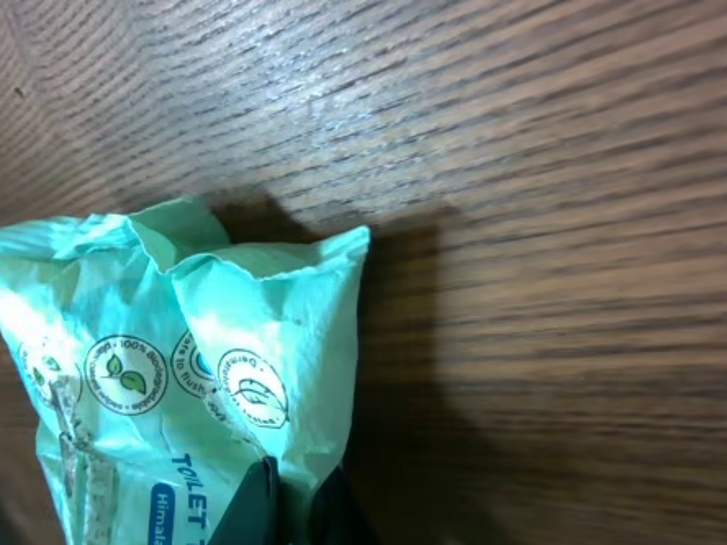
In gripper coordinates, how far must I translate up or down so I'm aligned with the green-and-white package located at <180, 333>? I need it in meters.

0.025 m up

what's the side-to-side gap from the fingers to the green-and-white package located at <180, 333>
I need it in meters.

0.021 m left

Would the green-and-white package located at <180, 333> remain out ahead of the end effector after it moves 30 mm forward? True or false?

false

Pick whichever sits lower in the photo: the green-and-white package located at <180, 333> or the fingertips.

the fingertips

